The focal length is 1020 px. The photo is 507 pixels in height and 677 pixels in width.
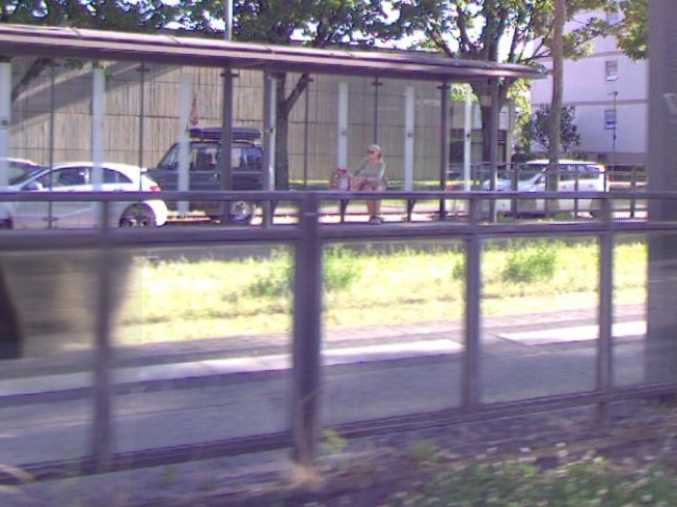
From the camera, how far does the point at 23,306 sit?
8482mm

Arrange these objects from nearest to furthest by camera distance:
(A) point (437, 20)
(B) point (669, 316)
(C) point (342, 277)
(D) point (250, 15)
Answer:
(B) point (669, 316)
(C) point (342, 277)
(D) point (250, 15)
(A) point (437, 20)

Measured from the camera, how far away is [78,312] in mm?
8251

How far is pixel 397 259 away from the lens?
12.3m

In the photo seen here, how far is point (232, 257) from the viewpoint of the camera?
40.1 feet

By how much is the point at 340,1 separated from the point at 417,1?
242 centimetres

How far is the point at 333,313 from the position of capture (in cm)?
849

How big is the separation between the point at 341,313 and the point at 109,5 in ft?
72.1

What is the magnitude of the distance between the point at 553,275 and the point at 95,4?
66.2ft

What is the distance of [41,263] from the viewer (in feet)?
36.6

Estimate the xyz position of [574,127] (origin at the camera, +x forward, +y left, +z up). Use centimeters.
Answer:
(6085, -1430, 737)

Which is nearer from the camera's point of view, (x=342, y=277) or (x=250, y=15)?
(x=342, y=277)

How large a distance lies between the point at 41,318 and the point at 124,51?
768 cm

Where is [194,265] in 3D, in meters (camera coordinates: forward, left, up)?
(11.35, 1.57, -0.11)

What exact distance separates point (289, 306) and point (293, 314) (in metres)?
0.43

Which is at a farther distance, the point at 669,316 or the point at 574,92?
the point at 574,92

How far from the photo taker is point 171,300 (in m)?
8.64

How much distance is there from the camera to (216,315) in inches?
319

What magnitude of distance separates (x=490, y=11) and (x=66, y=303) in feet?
111

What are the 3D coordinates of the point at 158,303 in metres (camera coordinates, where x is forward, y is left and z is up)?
(8.54, 1.47, -0.38)

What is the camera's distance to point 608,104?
58.7 meters

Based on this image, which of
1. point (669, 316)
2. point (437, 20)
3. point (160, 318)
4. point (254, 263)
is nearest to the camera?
point (669, 316)

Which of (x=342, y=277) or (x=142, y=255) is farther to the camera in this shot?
(x=142, y=255)
